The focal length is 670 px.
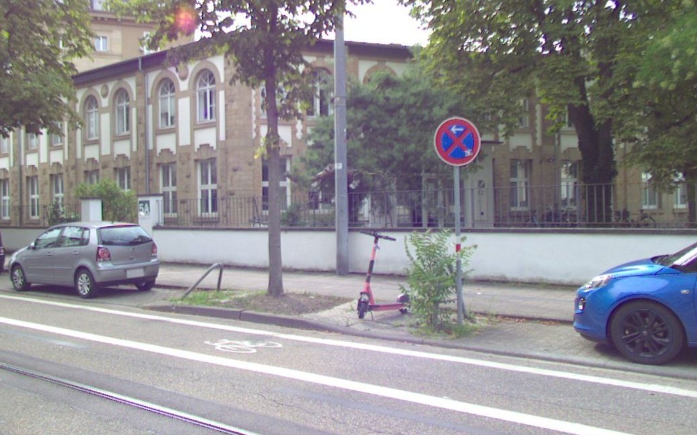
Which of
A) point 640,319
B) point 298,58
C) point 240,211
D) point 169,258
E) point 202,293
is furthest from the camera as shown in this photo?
point 240,211

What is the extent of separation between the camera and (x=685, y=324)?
22.3 ft

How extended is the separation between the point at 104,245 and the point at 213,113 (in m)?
14.9

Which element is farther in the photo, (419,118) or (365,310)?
(419,118)

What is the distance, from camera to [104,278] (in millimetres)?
12139

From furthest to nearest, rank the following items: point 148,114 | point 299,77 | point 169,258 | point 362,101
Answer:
1. point 148,114
2. point 362,101
3. point 169,258
4. point 299,77

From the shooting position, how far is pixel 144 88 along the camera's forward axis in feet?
91.4

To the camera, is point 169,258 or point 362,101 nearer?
point 169,258

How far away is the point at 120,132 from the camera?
29778 mm

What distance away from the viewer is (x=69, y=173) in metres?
31.1

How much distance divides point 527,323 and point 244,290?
5.37 m

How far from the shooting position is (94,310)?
10740 millimetres

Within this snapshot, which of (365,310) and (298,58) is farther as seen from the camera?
(298,58)

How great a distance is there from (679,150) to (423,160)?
20.7 feet

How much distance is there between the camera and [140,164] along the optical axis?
28.0 m

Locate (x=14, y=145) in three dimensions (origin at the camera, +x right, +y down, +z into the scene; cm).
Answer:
(-1812, -378, 3419)

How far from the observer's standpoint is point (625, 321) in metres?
7.19

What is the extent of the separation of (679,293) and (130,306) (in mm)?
8332

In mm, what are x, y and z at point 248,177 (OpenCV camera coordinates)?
(-3816, -1499, 24974)

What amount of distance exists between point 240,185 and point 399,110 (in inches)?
282

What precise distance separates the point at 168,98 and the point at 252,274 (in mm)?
14444

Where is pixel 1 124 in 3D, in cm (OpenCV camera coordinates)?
(-1052, -275, 1901)

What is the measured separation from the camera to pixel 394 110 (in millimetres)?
20860
